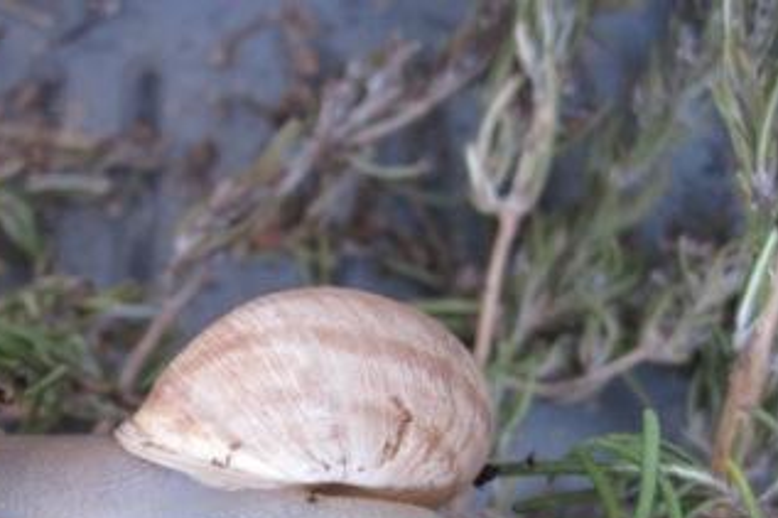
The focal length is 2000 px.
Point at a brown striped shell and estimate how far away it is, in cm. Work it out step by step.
Position in the image: (322, 401)
Edges: (146, 401), (489, 406)
Size in pixels = sqrt((489 - 146)^2 + (406 - 401)^2) = 343 px
Actual size ≈ 2.7 cm
Distance from the camera = focal length * actual size / size in pixels = 2000 * 2.7 / 343 = 15.7 cm
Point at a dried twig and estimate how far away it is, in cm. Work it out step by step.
Position in the image: (300, 170)
Edges: (119, 381), (462, 50)
Size in pixels = sqrt((462 - 119)^2 + (381 - 50)^2) = 477 px
Actual size ≈ 4.6 cm
Distance from the camera = focal length * actual size / size in pixels = 2000 * 4.6 / 477 = 19.3 cm
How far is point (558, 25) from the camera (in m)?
0.180
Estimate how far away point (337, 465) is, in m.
0.160
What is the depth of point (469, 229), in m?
0.213
